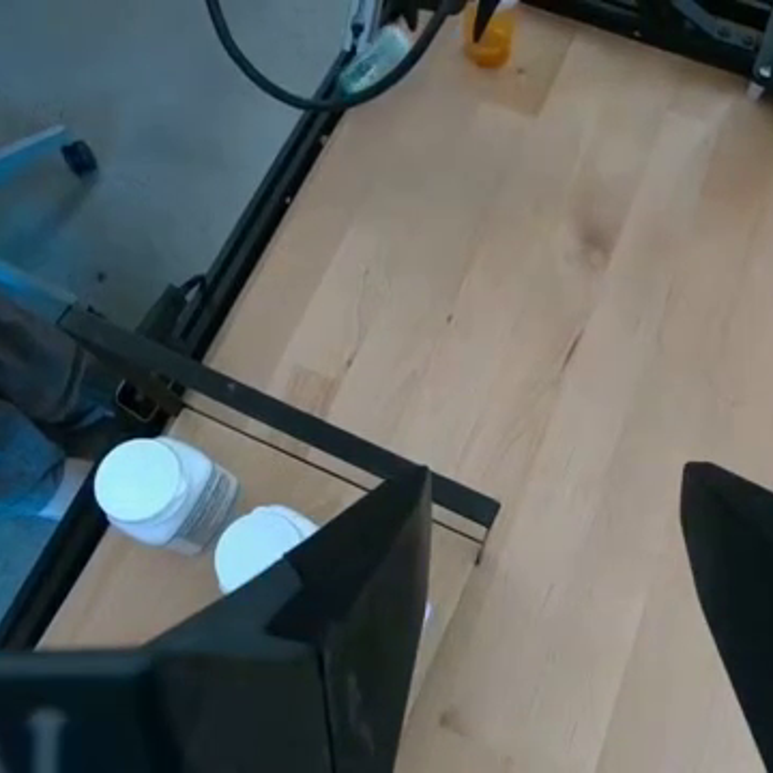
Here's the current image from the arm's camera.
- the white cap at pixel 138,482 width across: 3.9 centimeters
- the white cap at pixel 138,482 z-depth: 32.2 centimeters
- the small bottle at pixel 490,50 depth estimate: 56.3 centimeters
